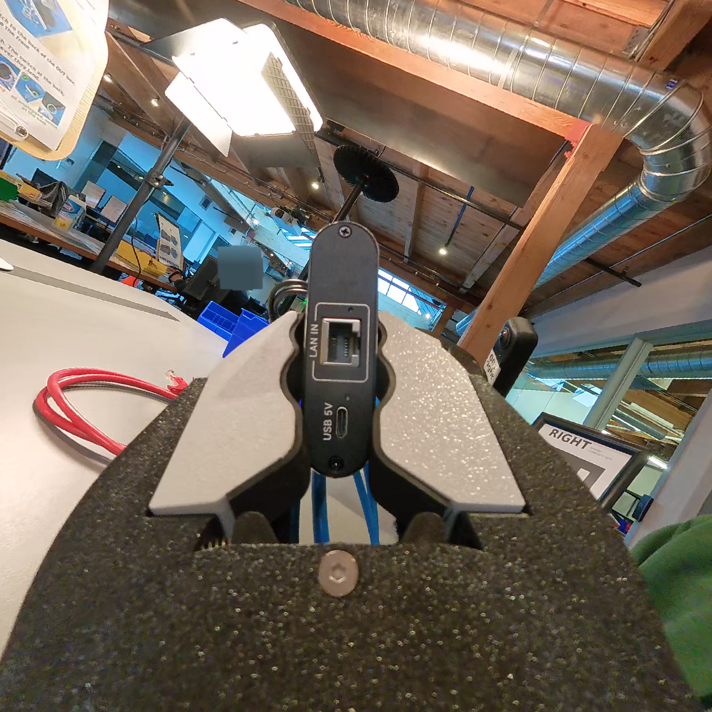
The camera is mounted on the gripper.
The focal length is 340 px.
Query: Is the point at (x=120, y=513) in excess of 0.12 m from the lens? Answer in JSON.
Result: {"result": false}
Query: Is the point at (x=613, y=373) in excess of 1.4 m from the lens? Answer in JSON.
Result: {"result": true}
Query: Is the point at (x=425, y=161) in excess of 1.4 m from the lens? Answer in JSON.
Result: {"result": true}
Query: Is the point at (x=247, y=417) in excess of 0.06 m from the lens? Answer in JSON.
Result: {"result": true}
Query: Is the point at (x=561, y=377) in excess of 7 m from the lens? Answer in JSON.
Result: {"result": false}
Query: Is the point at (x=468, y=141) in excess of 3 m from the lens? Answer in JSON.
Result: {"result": false}
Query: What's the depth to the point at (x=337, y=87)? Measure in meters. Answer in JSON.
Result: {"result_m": 2.38}
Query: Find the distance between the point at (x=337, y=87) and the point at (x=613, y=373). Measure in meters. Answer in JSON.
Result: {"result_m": 3.17}
